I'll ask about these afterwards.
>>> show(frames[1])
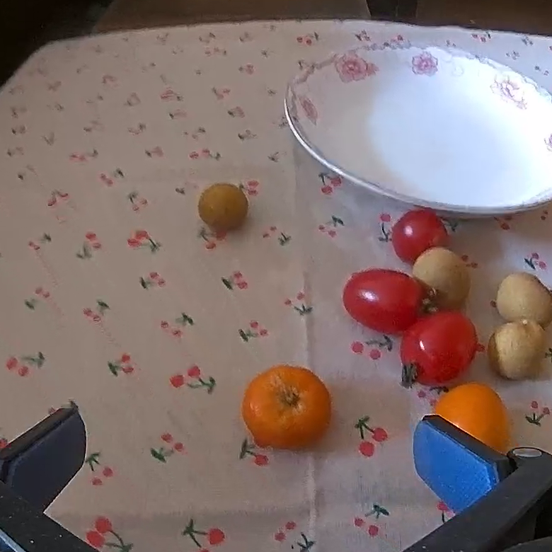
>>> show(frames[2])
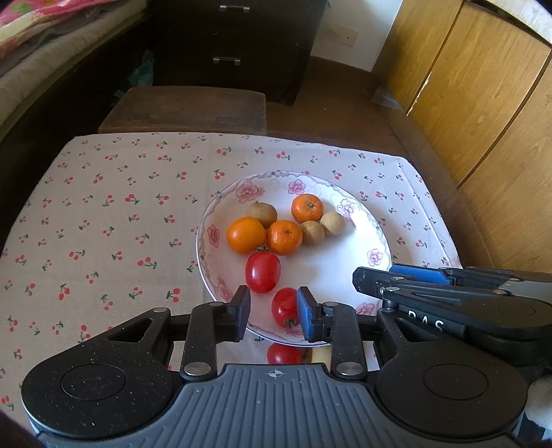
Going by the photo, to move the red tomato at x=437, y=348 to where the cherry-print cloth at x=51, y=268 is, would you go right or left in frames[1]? Left
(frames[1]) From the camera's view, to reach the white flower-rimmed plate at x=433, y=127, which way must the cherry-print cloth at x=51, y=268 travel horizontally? Right
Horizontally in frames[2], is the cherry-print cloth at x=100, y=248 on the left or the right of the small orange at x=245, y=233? Left
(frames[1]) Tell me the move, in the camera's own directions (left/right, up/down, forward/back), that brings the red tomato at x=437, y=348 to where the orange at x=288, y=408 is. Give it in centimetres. Left 6.2 cm; down 2.1 cm; back 1.0 cm
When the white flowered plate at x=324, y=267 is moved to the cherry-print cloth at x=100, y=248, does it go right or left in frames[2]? Left
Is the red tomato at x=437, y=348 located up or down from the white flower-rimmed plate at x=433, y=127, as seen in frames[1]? Down
